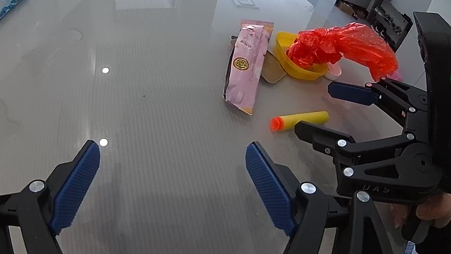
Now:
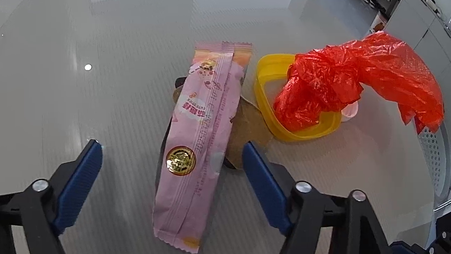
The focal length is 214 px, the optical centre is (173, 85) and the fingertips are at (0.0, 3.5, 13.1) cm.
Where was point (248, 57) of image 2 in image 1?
[271, 30]
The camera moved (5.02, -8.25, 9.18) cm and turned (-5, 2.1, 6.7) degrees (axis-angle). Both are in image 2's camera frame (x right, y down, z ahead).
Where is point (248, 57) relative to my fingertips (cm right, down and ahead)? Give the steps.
In image 1: (271, 30)
Lens distortion: too large to triangulate
Depth: about 14.3 cm
Right of the camera: about 5.3 cm
Down from the camera: about -2.0 cm
From the fingertips = (right, down, depth) - fingertips = (5.3, -2.0, 14.3) - (0.0, 3.5, 13.1) = (5.3, -5.5, 1.2) cm
Between the fingers? no
